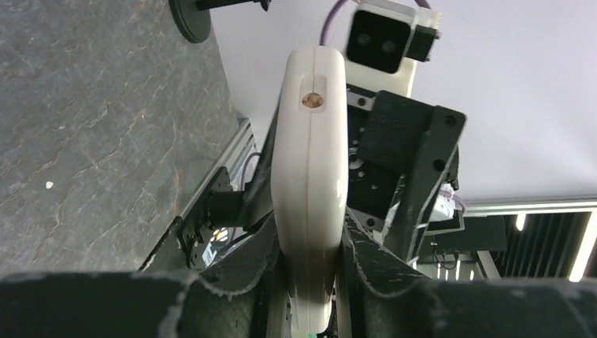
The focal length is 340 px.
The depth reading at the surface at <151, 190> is 455 mm.
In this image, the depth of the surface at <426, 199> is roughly 184 mm.
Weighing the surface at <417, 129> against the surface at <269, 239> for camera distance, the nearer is the surface at <269, 239>.
